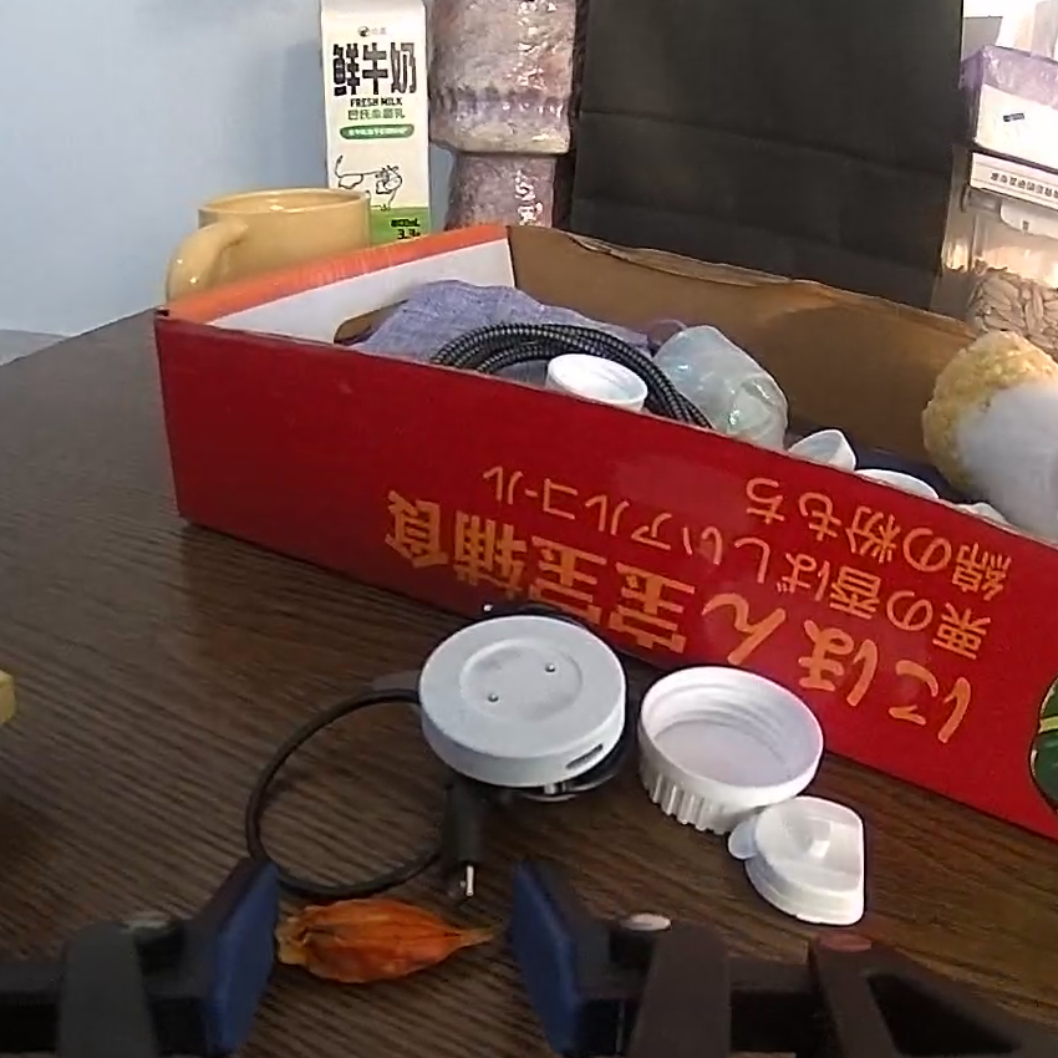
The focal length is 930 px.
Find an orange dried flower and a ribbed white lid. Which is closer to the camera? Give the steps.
Orange dried flower: pixel (375, 937), depth ≈ 15.3 cm
Ribbed white lid: pixel (728, 743), depth ≈ 18.7 cm
Comparison: 15.3 < 18.7
Closer to the camera: orange dried flower
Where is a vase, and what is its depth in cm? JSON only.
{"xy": [507, 77], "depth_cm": 53.7}
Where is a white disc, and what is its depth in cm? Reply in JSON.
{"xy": [518, 702], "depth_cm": 17.5}
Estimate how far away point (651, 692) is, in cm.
19.7
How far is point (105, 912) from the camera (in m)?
0.170
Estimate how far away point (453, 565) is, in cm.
24.0
